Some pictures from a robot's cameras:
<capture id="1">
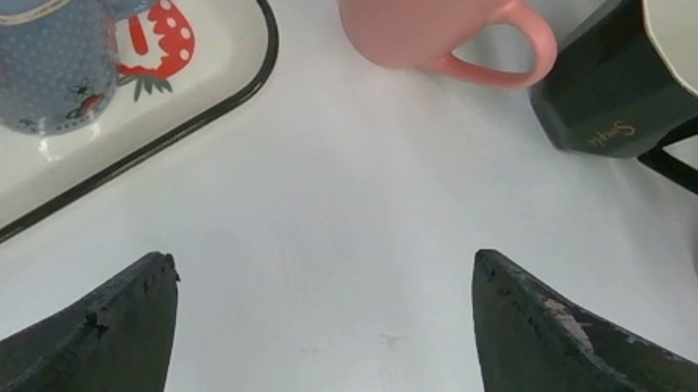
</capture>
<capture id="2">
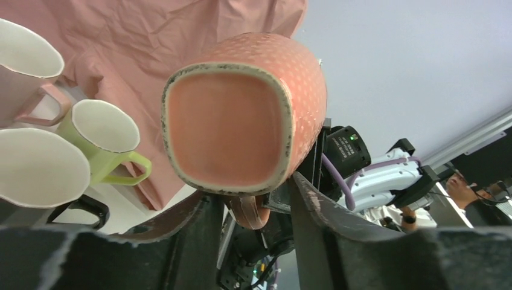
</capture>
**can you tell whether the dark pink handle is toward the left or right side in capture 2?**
left

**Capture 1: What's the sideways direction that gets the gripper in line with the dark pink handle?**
right

